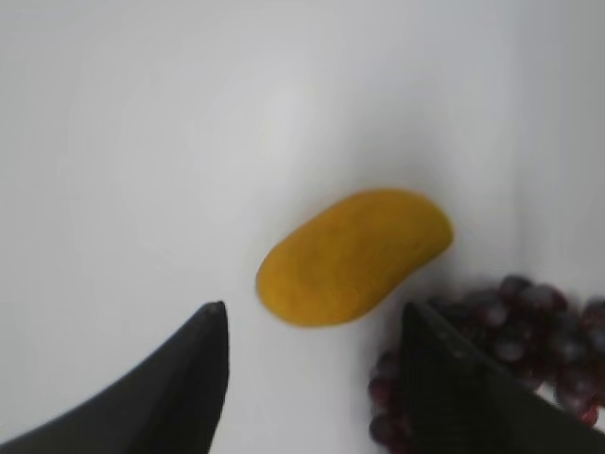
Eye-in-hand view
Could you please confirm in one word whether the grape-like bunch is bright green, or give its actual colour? Red
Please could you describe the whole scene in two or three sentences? A smooth yellow-orange object rests on a plain, pale surface near the middle of the view. A bunch of grape-like fruit lies at the lower right, partly hidden by a gripper finger. Two dark, blurry gripper fingers reach in from the bottom of the photo.
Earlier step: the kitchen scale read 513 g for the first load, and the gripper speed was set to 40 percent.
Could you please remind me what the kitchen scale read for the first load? It read 513 g.
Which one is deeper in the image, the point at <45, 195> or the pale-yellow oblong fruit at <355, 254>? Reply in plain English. The point at <45, 195> is more distant.
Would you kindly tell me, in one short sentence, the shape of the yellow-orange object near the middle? It is oblong with rounded ends.
